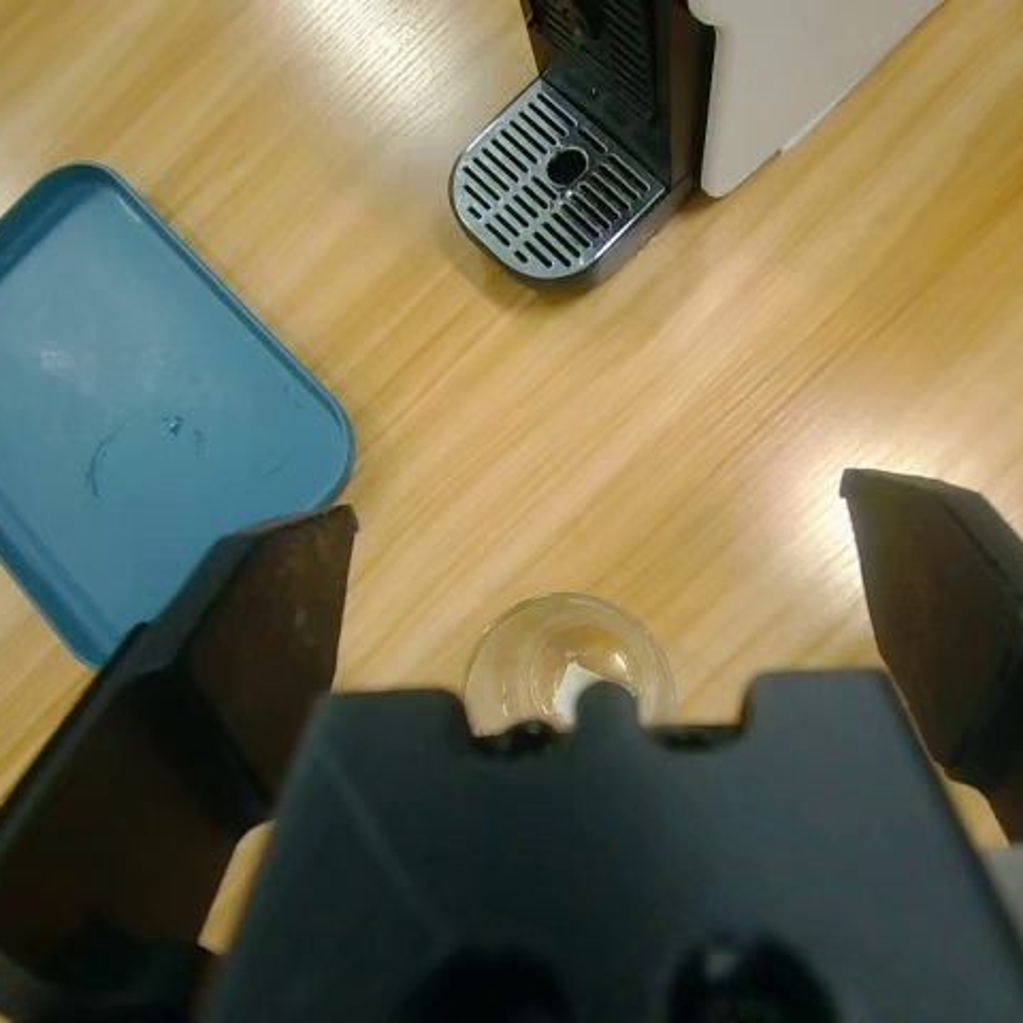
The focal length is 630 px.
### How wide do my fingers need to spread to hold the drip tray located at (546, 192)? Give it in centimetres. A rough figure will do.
Looks like 8 cm.

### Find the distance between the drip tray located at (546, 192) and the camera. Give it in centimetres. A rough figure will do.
I'd say 28 cm.

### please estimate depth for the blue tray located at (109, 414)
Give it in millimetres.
That's 310 mm.

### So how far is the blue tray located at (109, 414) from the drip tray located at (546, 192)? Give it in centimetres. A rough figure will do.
Just about 24 cm.

